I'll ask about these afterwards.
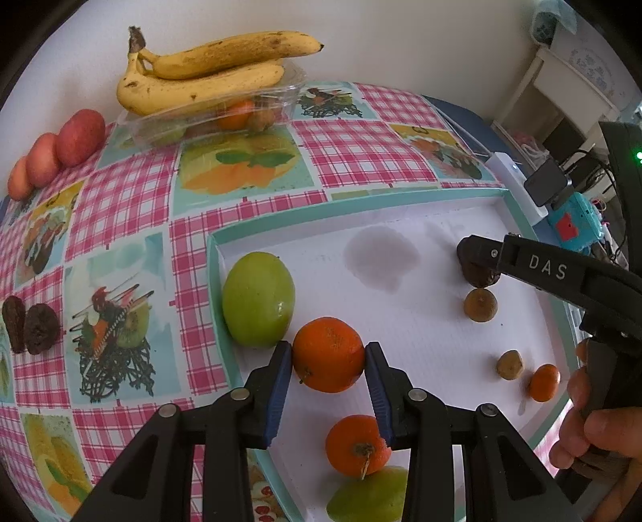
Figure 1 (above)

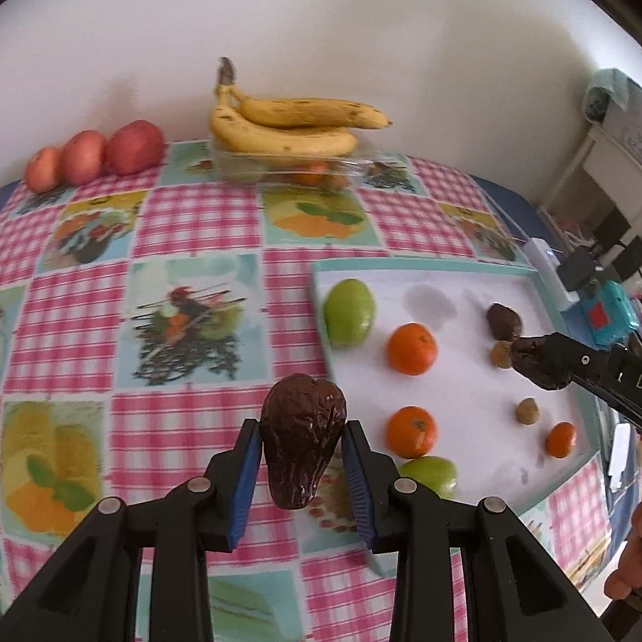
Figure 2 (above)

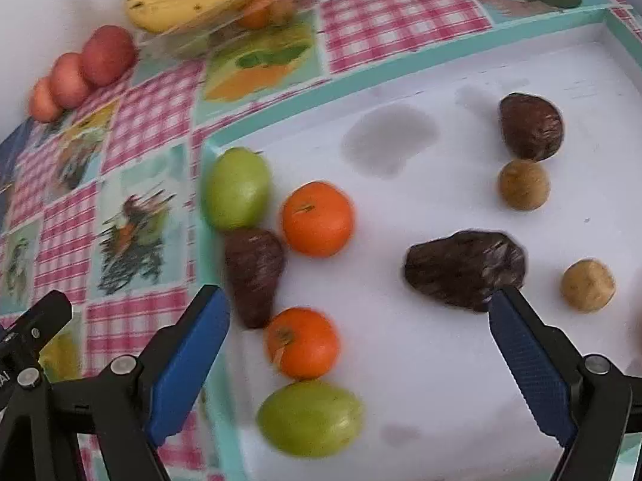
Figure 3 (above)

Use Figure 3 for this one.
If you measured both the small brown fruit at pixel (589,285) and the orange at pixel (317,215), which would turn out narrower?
the small brown fruit
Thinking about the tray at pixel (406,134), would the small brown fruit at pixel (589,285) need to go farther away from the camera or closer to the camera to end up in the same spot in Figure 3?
farther
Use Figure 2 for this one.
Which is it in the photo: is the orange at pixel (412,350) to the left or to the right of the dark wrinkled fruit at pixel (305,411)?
right
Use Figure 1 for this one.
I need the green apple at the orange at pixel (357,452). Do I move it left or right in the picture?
right
